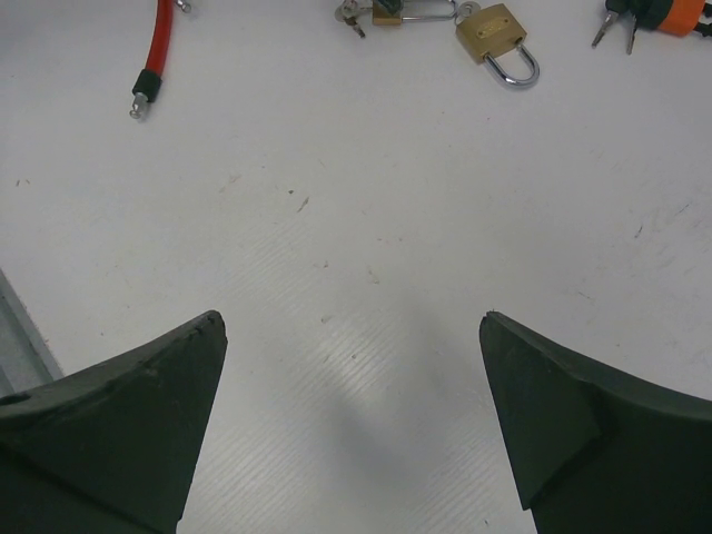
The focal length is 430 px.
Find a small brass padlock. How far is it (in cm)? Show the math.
Location: (491, 32)
Endpoints: (476, 61), (520, 26)
Size in the image = sqrt((520 - 476)^2 + (61 - 26)^2) = 56 px
Real size: about 4.9 cm
Distance = focal length * real size / size in the image = 430 * 4.9 / 56 = 37.6 cm
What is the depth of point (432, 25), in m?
0.399
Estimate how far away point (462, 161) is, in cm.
35.9
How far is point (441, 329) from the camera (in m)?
0.324
